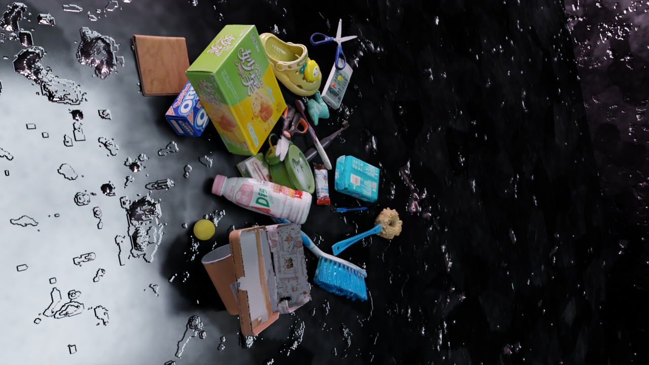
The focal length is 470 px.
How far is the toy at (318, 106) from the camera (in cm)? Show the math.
Opposite edges: (314, 94), (328, 118)
Real size parallel to the image plane ≈ 6.8 cm
Apparent size = √((328 − 314)² + (118 − 94)²) = 28 px
Depth = focal length × real size / apparent size = 470 × 6.8 / 28 = 114.1 cm
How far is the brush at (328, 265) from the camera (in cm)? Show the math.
Opposite edges: (302, 231), (366, 300)
Real size parallel to the image plane ≈ 21.7 cm
Apparent size = √((366 − 302)² + (300 − 231)²) = 94 px
Depth = focal length × real size / apparent size = 470 × 21.7 / 94 = 108.5 cm
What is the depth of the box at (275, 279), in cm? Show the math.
Opposite edges: (245, 228), (258, 334)
Real size parallel to the image plane ≈ 20.4 cm
Apparent size = √((258 − 245)² + (334 − 228)²) = 107 px
Depth = focal length × real size / apparent size = 470 × 20.4 / 107 = 89.6 cm
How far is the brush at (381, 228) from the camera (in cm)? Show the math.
Opposite edges: (334, 255), (396, 211)
Real size parallel to the image plane ≈ 19.8 cm
Apparent size = √((396 − 334)² + (255 − 211)²) = 76 px
Depth = focal length × real size / apparent size = 470 × 19.8 / 76 = 122.4 cm
